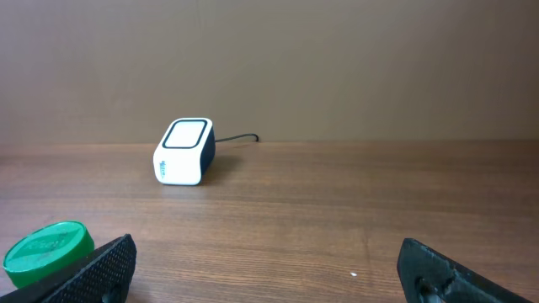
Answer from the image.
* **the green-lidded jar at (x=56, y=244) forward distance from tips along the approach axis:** 5 inches.
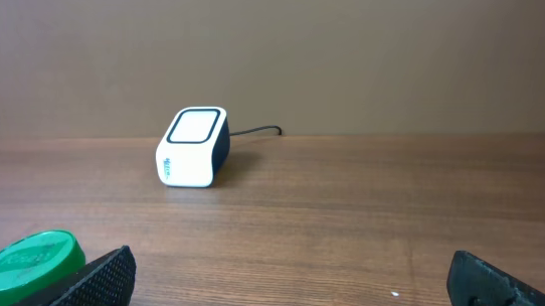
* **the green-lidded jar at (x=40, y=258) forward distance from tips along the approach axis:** 5 inches.
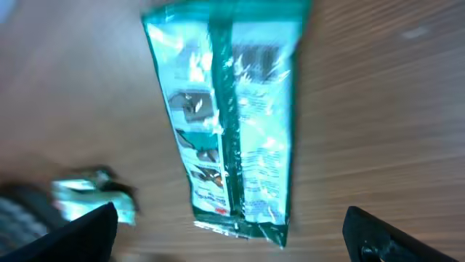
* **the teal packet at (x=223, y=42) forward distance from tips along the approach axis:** 6 inches.
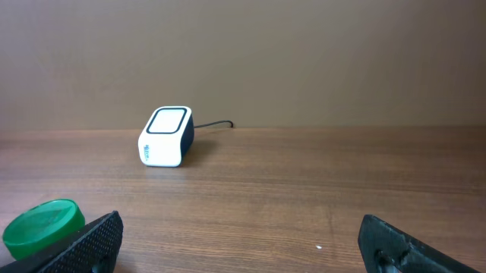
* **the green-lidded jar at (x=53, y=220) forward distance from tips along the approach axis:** 5 inches.
